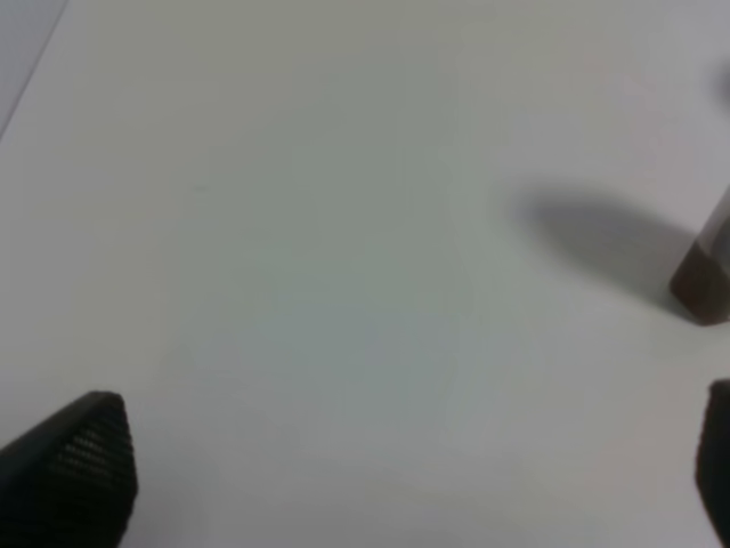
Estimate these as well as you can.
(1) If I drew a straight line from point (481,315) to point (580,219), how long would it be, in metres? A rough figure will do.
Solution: about 0.10 metres
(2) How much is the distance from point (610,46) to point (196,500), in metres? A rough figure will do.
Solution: about 0.45 metres
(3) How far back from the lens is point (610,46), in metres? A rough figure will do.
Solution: about 0.55 metres
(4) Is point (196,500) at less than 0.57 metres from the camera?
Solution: yes
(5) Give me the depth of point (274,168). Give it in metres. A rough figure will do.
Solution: about 0.46 metres
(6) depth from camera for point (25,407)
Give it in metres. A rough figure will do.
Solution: about 0.34 metres
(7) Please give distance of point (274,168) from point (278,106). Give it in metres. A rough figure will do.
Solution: about 0.06 metres
